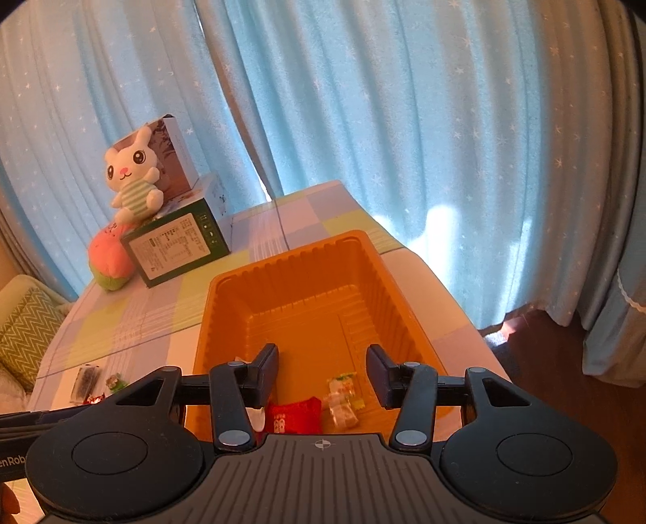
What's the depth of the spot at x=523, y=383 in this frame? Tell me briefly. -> The range from the camera to the spot at x=523, y=383 is 0.896 metres.
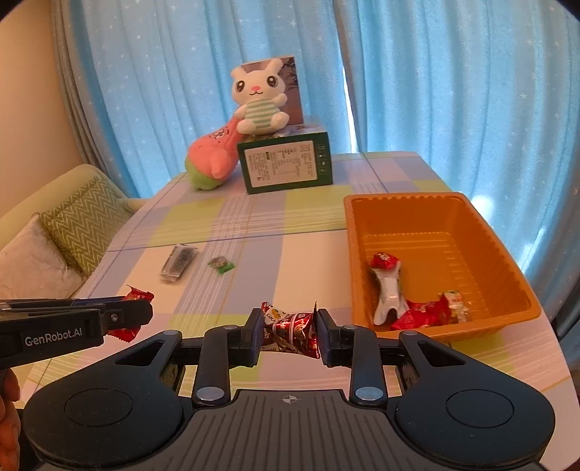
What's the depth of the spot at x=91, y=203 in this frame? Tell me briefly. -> The range from the camera to the spot at x=91, y=203 is 1.017 metres.
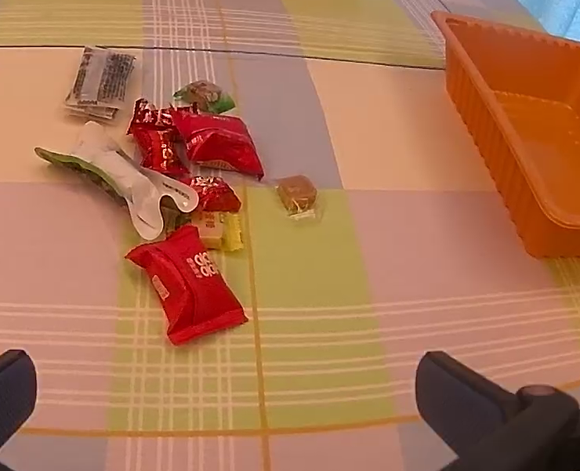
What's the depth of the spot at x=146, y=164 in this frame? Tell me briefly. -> The range from the camera to the spot at x=146, y=164 is 0.379 metres.
